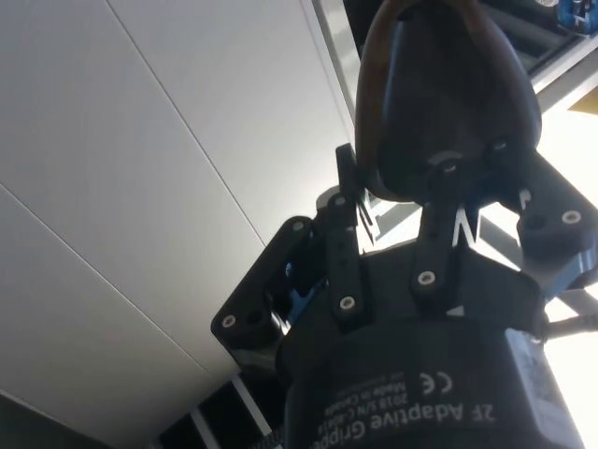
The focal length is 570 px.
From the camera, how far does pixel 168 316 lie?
175.4cm

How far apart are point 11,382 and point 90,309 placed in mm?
293

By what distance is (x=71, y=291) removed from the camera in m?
1.49

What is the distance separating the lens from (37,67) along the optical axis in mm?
1117

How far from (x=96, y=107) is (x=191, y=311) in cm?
77.3

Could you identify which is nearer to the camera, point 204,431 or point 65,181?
point 65,181

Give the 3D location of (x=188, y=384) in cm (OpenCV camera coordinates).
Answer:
(-40.2, 53.6, 203.8)

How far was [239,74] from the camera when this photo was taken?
1368 millimetres

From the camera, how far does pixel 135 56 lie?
3.971ft

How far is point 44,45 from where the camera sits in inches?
43.29

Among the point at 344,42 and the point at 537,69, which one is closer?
the point at 344,42

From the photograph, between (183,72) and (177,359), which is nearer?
(183,72)

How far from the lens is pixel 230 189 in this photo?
5.150 feet

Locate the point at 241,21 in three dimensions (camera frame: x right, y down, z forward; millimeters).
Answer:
(-134, -482, 1291)

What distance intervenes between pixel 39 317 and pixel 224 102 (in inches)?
28.91

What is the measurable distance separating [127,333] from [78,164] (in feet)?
2.02

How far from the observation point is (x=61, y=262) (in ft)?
4.65

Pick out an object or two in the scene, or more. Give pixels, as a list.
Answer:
- cup (439, 94)
